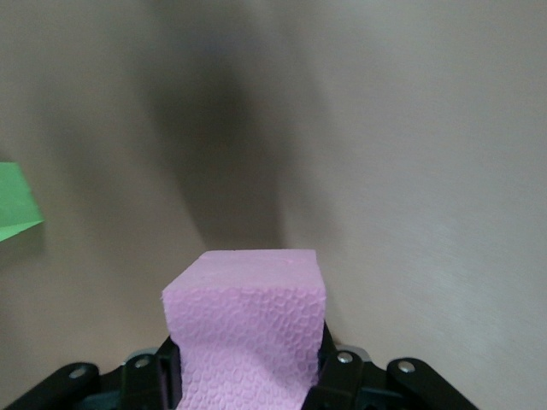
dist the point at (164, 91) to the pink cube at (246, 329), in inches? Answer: 8.6 in
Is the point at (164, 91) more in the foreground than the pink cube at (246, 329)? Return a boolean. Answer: false
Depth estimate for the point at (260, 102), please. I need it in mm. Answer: 255 mm
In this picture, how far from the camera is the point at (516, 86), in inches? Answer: 8.7 in
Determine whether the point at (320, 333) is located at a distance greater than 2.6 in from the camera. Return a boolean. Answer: true
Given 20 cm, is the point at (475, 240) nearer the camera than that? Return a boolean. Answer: false
